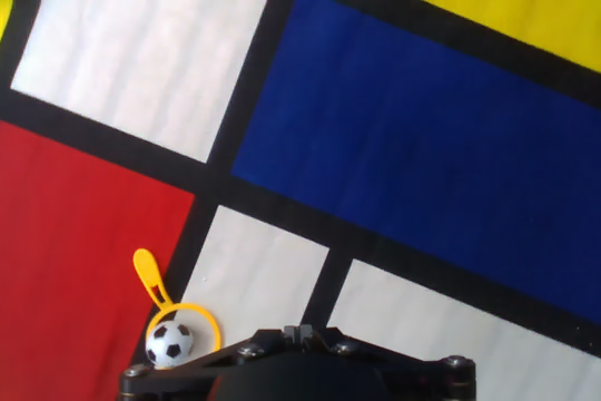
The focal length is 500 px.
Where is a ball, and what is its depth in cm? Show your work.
Position in the image: (168, 341)
Endpoints: (146, 344), (191, 344)
Size in the image = 191 - 146 = 45 px
Real size ≈ 3.4 cm
Depth = focal length × real size / size in the image = 500 × 3.4 / 45 = 37.8 cm
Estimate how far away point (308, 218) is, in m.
0.408
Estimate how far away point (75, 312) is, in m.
0.411
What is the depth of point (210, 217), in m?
0.408
